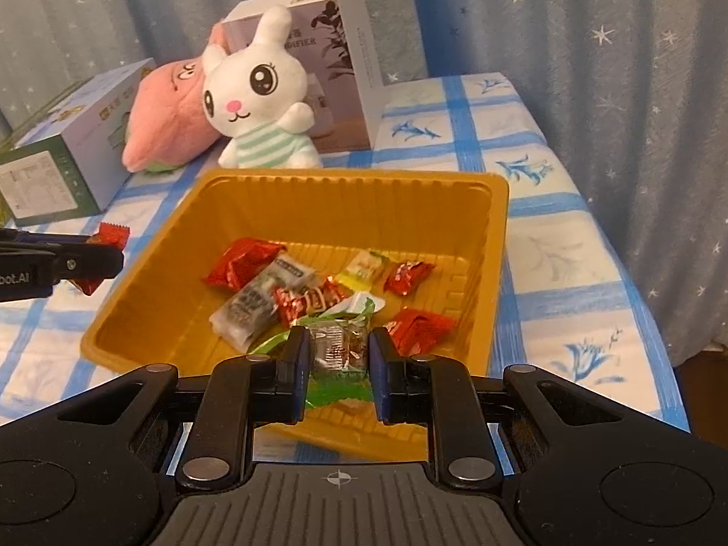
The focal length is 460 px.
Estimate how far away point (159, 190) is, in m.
0.563
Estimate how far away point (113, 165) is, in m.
0.579
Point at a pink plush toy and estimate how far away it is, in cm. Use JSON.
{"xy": [169, 128], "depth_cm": 52.5}
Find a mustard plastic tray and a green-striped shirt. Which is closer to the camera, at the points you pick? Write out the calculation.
Mustard plastic tray: pixel (448, 222), depth ≈ 34.2 cm
Green-striped shirt: pixel (263, 148), depth ≈ 43.3 cm
Depths: 34.2 < 43.3
Answer: mustard plastic tray
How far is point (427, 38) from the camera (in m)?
0.635
